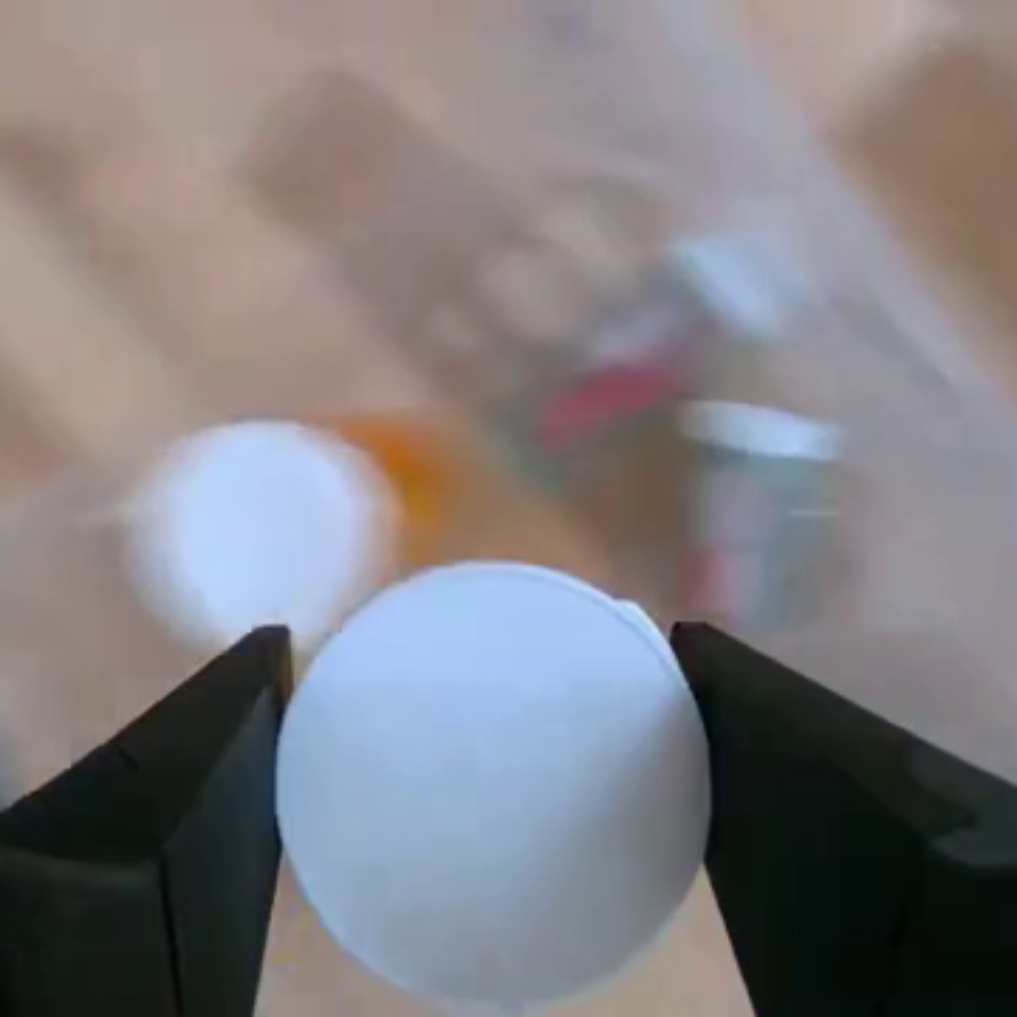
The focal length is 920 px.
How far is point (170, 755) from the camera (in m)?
0.072
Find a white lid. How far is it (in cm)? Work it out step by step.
Pixel: (490, 786)
Edge pixels: (278, 783), (707, 783)
Size in the image = 707 − 278 = 429 px
Physical size ≈ 4.1 cm
Distance from the camera = focal length × physical size ÷ size in the image = 920 × 4.1 ÷ 429 = 8.8 cm
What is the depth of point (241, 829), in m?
0.082
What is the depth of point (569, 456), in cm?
22.4
